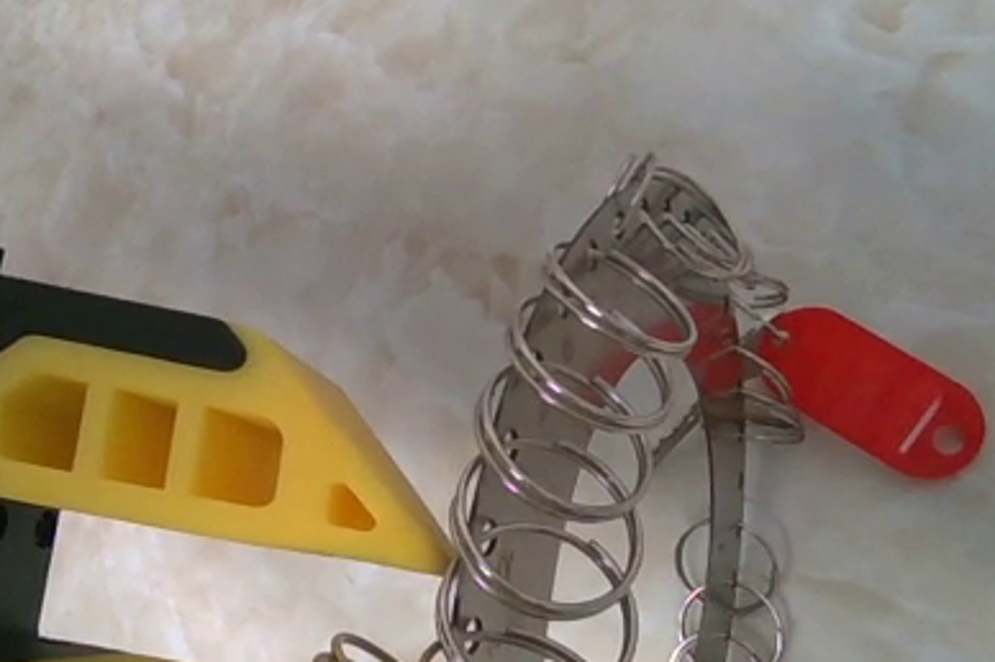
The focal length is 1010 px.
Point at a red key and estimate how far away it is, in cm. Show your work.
Location: (888, 396)
Edge pixels: (844, 438), (898, 347)
Size in the image = sqrt((898 - 844)^2 + (438 - 347)^2) = 106 px
Actual size ≈ 2.2 cm
Distance from the camera = focal length * actual size / size in the image = 1010 * 2.2 / 106 = 21.0 cm
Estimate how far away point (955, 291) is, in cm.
22.3
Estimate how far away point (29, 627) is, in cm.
16.9
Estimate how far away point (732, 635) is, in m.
0.229
